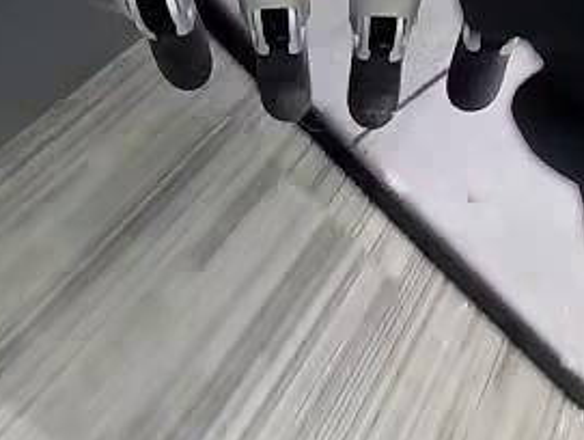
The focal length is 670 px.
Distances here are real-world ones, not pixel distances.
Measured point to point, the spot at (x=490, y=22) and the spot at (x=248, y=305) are 710 millimeters apart.
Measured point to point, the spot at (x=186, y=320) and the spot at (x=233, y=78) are 328 millimeters apart.
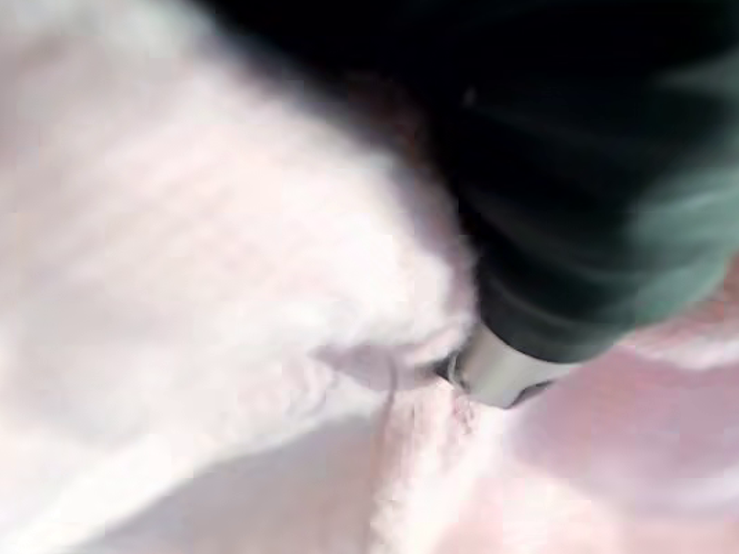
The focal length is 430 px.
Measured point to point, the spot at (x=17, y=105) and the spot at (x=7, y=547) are 140 millimeters apart.
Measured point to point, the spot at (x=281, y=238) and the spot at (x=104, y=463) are 86 millimeters apart.
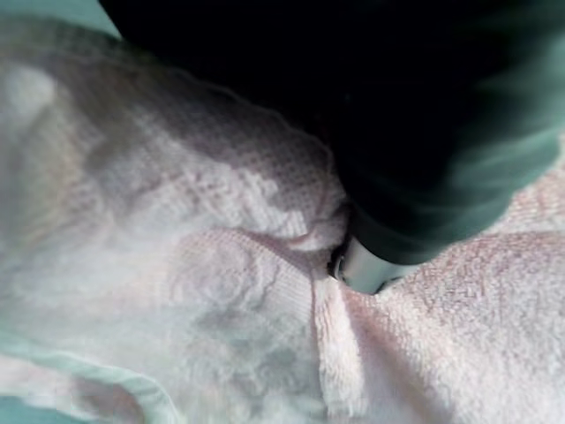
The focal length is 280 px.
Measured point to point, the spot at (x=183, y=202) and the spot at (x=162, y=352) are 91 millimeters apart.
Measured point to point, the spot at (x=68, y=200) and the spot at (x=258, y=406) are 128 millimeters apart.
